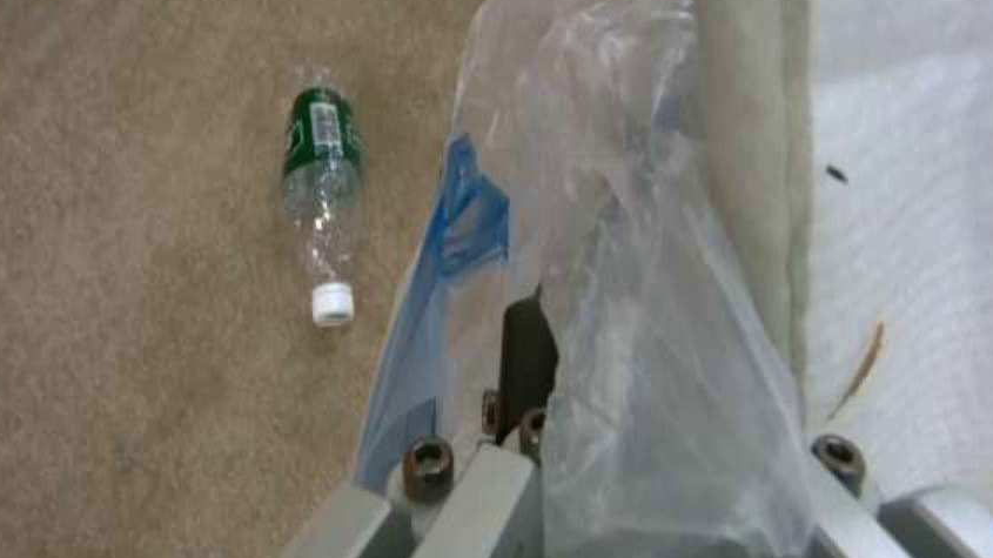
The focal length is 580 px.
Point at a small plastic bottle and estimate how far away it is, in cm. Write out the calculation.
Location: (322, 186)
Edges: (286, 206), (356, 206)
Size in the image = 356 - 286 = 70 px
Actual size ≈ 5.2 cm
Depth = focal length * actual size / size in the image = 580 * 5.2 / 70 = 43.1 cm
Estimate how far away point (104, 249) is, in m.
0.443
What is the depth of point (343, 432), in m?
0.415
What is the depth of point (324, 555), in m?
0.077
